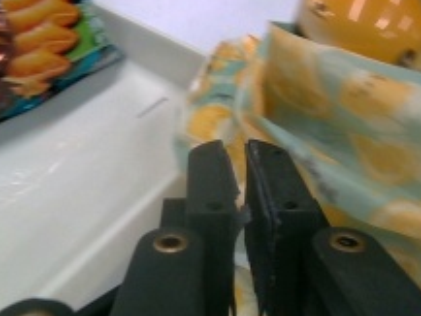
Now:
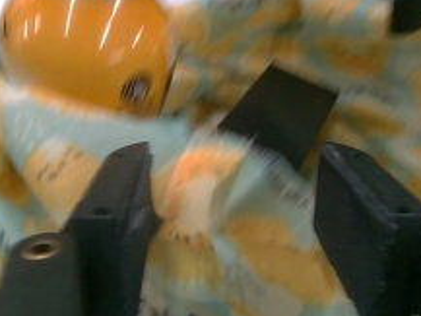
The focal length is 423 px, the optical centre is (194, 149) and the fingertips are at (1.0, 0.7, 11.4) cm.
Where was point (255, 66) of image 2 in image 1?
out of view
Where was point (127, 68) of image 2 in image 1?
[400, 45]
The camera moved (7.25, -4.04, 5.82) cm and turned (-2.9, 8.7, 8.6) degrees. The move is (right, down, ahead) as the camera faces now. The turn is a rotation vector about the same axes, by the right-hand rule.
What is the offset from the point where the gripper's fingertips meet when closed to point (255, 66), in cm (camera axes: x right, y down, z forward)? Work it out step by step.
Same point in image 1: out of view, so can't triangulate
Estimated depth: about 28.0 cm
Right of the camera = (x - centre x) * depth / focal length = (255 - 194) * 28.0 / 423 = 4.0 cm
Down from the camera = (y - centre y) * depth / focal length = (66 - 149) * 28.0 / 423 = -5.5 cm
From the fingertips = (right, down, depth) - fingertips = (4.0, -5.5, 28.0) - (1.0, 0.7, 11.4) = (3.0, -6.2, 16.6) cm
Between the fingers? no
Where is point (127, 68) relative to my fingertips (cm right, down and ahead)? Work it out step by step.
Same point in image 1: (400, 45)
Lens distortion: small
Without the rotation = (400, 45) rotated by (2.9, -8.7, -8.6) degrees = (310, 5)
Shift in x = 310 - 127 = 183 px
Pixels from centre = 310 - 194 = 116 px
Depth = (focal length * move right - pixels from centre * move ahead) / shift = (423 * 7.25 - 116 * 5.82) / 183 = (3066.75 - 675.12) / 183 = 2391.63 / 183 = 13.1 cm
Right of the camera = (x - centre x) * depth / focal length = (127 - 194) * 13.1 / 423 = -2.1 cm
Down from the camera = (y - centre y) * depth / focal length = (68 - 149) * 13.1 / 423 = -2.5 cm
From the fingertips = (right, down, depth) - fingertips = (-2.1, -2.5, 13.1) - (1.0, 0.7, 11.4) = (-3.1, -3.2, 1.7) cm
Between the fingers? no
